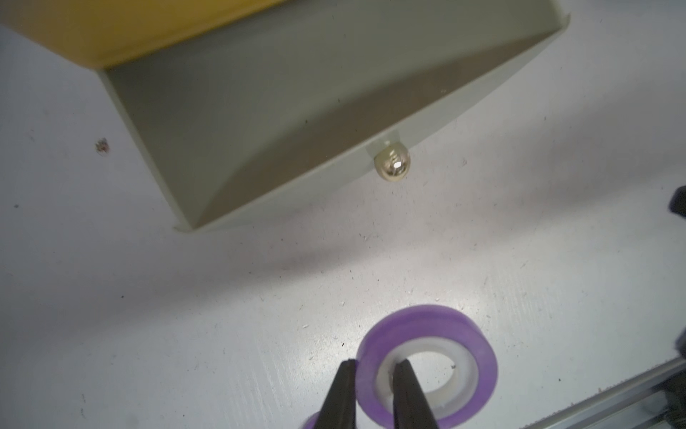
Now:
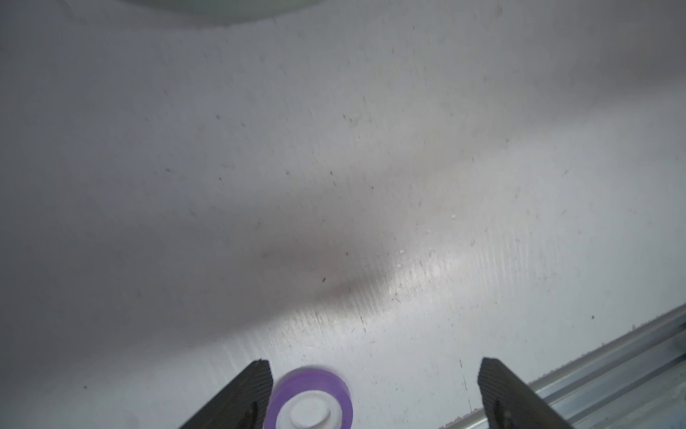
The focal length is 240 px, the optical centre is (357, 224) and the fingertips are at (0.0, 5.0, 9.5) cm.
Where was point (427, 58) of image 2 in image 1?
[416, 196]
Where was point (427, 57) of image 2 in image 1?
[416, 195]
